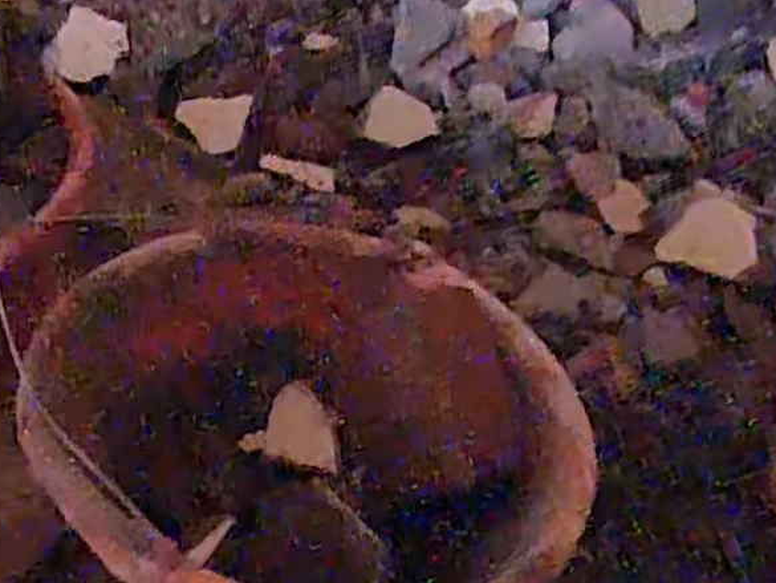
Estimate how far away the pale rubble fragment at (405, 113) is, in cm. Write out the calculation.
Edge pixels: (361, 125), (438, 125)
Real span: about 6.2 cm
Apparent span = 438 - 361 = 77 px
Focal length: about 950 px
Distance from the camera = focal length * real span / apparent span = 950 * 6.2 / 77 = 76.5 cm
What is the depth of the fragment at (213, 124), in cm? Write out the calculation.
Edge pixels: (174, 115), (248, 115)
Real span: about 6.3 cm
Apparent span = 248 - 174 = 74 px
Distance from the camera = focal length * real span / apparent span = 950 * 6.3 / 74 = 80.9 cm
